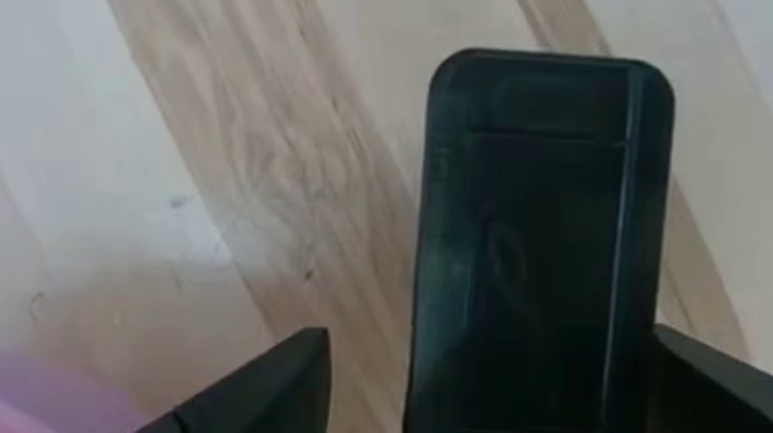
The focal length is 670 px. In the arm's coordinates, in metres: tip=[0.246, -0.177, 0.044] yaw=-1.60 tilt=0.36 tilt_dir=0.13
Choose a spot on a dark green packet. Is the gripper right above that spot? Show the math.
Dark green packet: at (535, 278)
Where the gripper would land: (493, 357)
Gap right in the picture ≈ 0.005 m
Gap up in the picture ≈ 0.014 m
Picture right, in the arm's axes = (cos(yaw), sin(yaw)) = (cos(-1.60), sin(-1.60)) = (-0.029, -1.000)
Picture up, in the arm's axes = (-sin(yaw), cos(yaw)) = (1.000, -0.029)
Move = gap right × picture right + gap up × picture up = 0.005 × (-0.029, -1.000) + 0.014 × (1.000, -0.029) = (0.014, -0.005) m
Goal = tip + move = (0.246, -0.177) + (0.014, -0.005) = (0.260, -0.182) m
Length of the move = √(0.014² + (-0.005)²) = 0.015 m
Lined up (within 0.02 m)? 0.015 < 0.02, so yes
